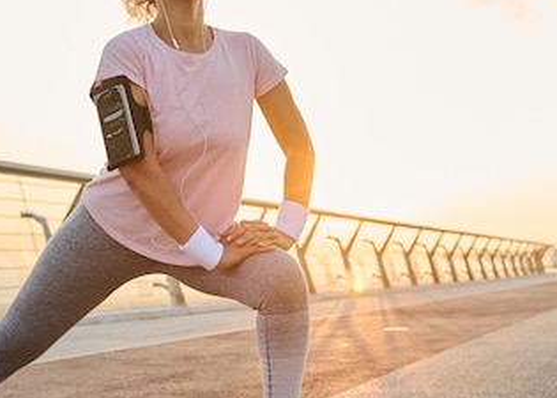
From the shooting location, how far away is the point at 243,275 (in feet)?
6.94

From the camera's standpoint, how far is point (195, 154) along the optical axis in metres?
2.13

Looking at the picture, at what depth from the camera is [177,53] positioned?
7.14 ft

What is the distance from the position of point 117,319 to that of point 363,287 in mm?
8791

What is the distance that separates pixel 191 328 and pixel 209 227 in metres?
5.74

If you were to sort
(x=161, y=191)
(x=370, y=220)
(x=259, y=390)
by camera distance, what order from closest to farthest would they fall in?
(x=161, y=191) < (x=259, y=390) < (x=370, y=220)

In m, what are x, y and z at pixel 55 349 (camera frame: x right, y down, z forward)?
(-1.71, 1.17, 5.82)

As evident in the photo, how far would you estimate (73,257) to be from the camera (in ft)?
7.26

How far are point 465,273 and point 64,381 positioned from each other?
24.5 meters

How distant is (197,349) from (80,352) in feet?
2.76

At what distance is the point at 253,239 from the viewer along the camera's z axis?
211 centimetres

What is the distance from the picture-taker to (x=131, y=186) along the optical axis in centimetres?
203

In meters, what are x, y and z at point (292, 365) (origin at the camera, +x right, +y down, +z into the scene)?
(0.04, 0.49, 2.15)

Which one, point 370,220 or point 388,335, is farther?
point 370,220

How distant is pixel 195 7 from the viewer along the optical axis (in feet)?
7.42

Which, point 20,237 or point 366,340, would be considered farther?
point 20,237

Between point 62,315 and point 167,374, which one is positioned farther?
point 167,374

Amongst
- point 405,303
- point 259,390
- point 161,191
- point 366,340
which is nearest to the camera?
point 161,191

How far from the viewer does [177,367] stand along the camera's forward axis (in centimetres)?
461

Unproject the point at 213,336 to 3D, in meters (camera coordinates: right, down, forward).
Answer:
(-0.57, 1.23, 6.57)

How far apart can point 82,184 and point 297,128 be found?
260 inches

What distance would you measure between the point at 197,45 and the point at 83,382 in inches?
96.2

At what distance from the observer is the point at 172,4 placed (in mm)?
2230
